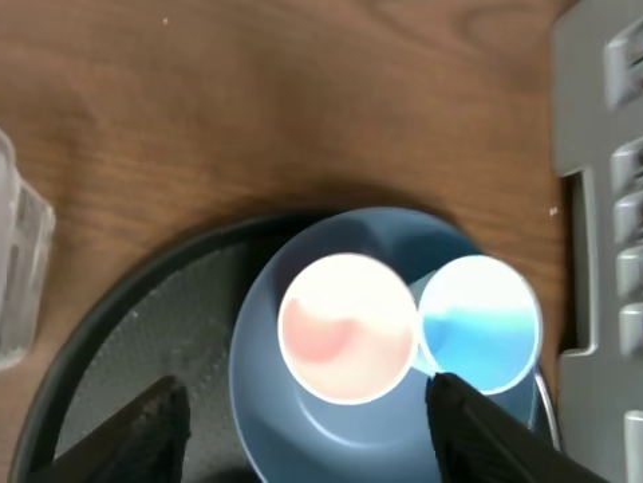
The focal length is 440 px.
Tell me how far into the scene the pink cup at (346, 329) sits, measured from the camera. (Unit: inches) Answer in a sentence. Seen from the camera, the pink cup at (346, 329) lies at a depth of 9.9 inches.
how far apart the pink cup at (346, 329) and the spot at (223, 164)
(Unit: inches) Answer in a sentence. The spot at (223, 164) lies at a distance from the pink cup at (346, 329) of about 6.2 inches.
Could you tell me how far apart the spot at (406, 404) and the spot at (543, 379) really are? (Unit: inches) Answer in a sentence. The distance of the spot at (406, 404) from the spot at (543, 379) is about 4.2 inches.
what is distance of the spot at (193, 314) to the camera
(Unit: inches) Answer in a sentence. The distance from the camera to the spot at (193, 314) is 11.6 inches.
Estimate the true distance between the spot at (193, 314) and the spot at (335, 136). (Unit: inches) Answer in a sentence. The distance separating the spot at (193, 314) and the spot at (335, 136) is roughly 6.9 inches.
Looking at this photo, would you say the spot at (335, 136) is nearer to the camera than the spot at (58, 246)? no
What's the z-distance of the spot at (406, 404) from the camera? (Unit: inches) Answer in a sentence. The camera depth at the spot at (406, 404) is 12.3 inches.
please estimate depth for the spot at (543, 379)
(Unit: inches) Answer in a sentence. Measured from the camera, the spot at (543, 379) is 13.0 inches away.
